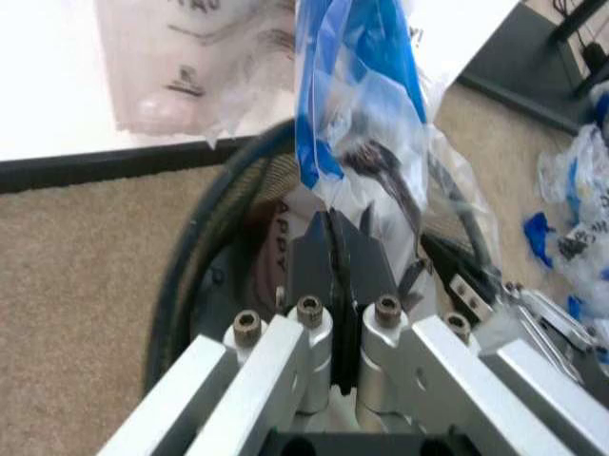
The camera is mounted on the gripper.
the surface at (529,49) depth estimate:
108.3 centimeters
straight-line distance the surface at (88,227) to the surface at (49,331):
11.7 centimeters
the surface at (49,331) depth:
40.1 centimeters
